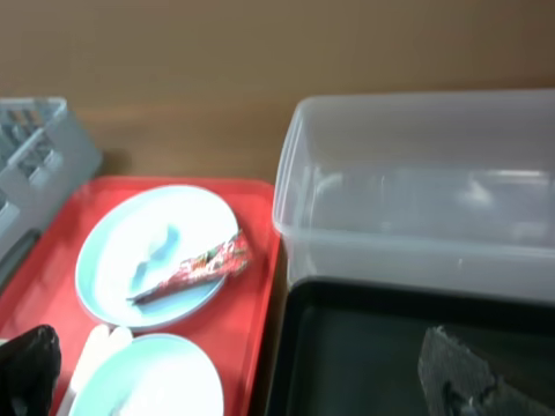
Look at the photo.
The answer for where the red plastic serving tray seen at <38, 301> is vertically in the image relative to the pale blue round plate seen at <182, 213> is down.
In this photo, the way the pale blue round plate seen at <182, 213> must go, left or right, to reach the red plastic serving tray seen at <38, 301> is left.
